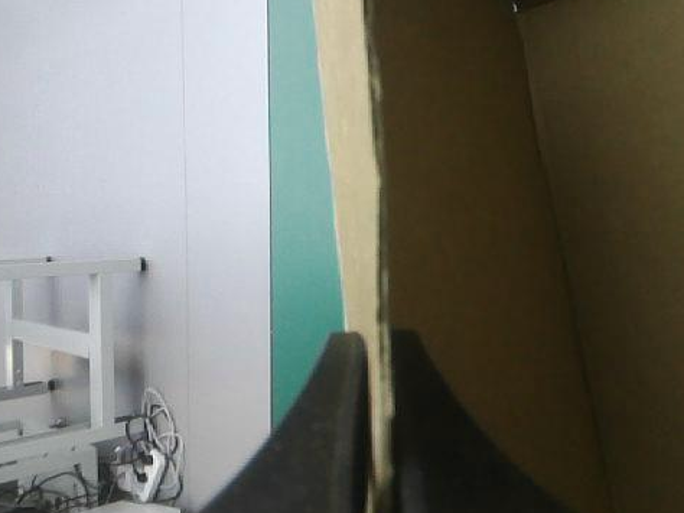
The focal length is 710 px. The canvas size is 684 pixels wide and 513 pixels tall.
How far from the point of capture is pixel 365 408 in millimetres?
99

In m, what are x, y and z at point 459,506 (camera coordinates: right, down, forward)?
(0.011, 0.024, 0.071)

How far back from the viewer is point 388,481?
88mm

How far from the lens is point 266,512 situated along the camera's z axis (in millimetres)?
72

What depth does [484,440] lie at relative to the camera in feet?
0.277

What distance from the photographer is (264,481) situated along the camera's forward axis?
78 millimetres

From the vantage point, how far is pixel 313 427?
0.088 metres

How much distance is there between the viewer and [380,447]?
0.089 m

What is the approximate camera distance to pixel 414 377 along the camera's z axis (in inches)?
3.92

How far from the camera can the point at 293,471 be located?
8.0 centimetres
